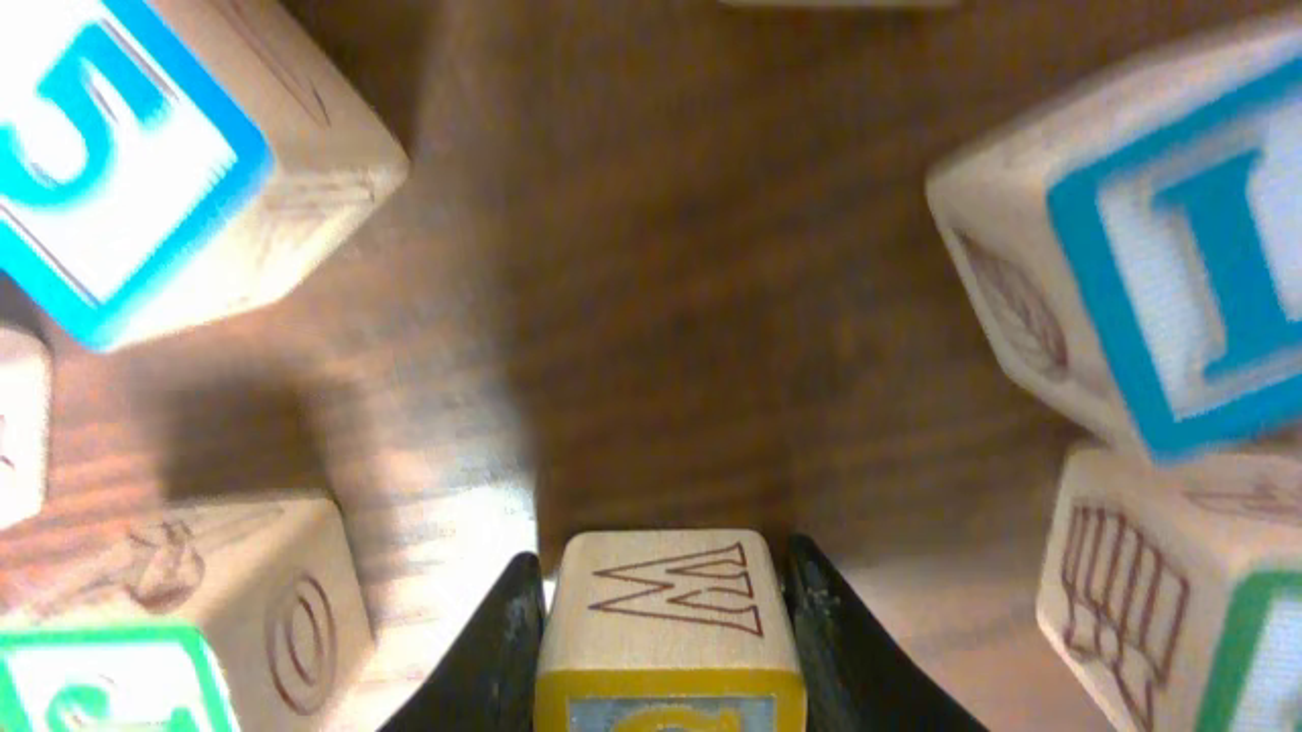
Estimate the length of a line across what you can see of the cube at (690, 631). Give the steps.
Actual size ~ 2.9 cm
Opposite edges: (546, 631), (790, 631)
Apparent size = 790 - 546 = 244 px
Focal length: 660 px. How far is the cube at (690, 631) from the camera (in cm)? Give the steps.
Depth = focal length * actual size / apparent size = 660 * 2.9 / 244 = 7.8 cm
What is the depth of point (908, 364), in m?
0.091
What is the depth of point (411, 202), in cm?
8.9
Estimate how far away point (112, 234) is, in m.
0.062
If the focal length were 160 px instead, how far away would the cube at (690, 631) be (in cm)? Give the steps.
Depth = focal length * actual size / apparent size = 160 * 2.9 / 244 = 1.9 cm
